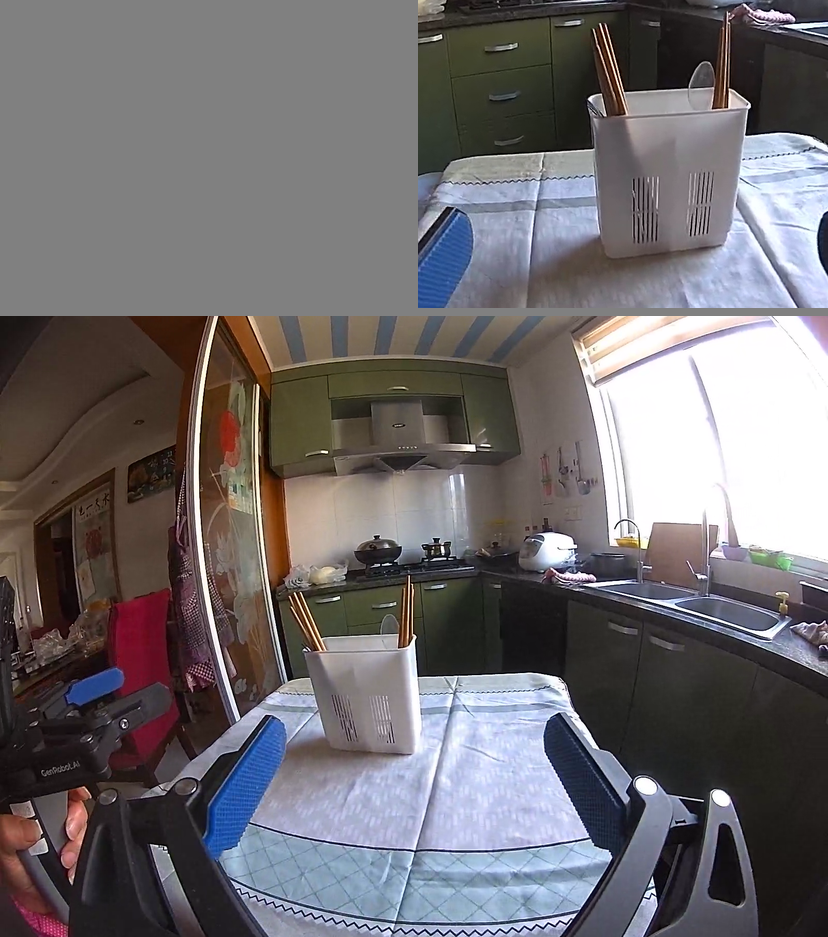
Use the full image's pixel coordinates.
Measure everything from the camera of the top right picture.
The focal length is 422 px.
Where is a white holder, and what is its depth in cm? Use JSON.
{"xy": [670, 171], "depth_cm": 37.8}
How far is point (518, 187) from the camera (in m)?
0.534
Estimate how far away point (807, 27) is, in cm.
133.6
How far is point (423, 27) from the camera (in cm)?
155.7
